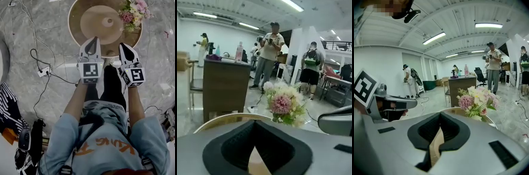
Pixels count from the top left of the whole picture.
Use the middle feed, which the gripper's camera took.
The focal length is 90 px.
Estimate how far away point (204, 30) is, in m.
4.293
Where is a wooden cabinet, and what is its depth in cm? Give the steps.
Pixel: (226, 87)
Opposite edges: (202, 90), (247, 92)
Size in pixels = √((247 − 202)² + (92 − 90)²) = 45 px
Actual size ≈ 45.4 cm
Distance = focal length × actual size / size in pixels = 90 × 45.4 / 45 = 90.8 cm
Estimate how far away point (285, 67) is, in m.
3.560
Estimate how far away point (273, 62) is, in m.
2.034
